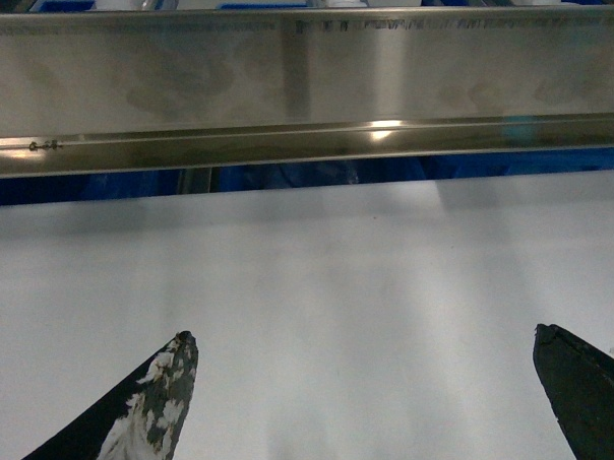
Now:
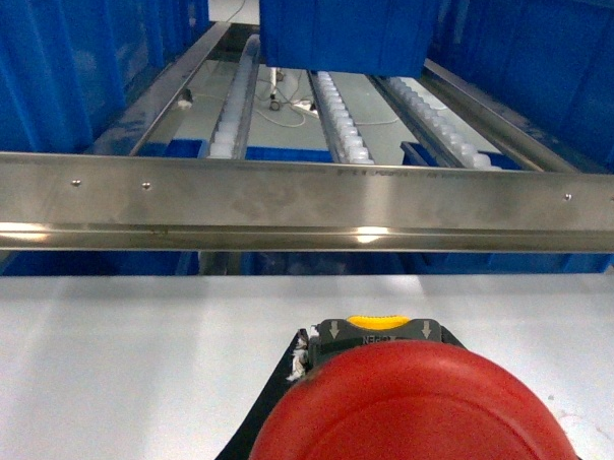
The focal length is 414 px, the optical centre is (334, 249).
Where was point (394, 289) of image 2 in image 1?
[402, 203]
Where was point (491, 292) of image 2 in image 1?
[537, 201]
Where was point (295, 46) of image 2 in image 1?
out of view
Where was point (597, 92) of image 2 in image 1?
out of view
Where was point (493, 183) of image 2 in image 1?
[571, 33]
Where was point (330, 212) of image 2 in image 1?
[293, 101]
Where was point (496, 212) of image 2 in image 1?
[568, 87]
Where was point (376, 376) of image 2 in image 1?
moved
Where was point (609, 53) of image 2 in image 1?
out of view
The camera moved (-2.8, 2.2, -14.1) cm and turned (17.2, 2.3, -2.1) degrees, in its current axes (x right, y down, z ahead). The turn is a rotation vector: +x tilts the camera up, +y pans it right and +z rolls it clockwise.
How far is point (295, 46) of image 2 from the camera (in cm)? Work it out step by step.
Match in image 1: out of view, so can't triangulate
Estimated depth ≈ 77.0 cm
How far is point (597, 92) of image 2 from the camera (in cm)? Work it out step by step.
Match in image 1: out of view, so can't triangulate
Estimated depth ≈ 48.9 cm
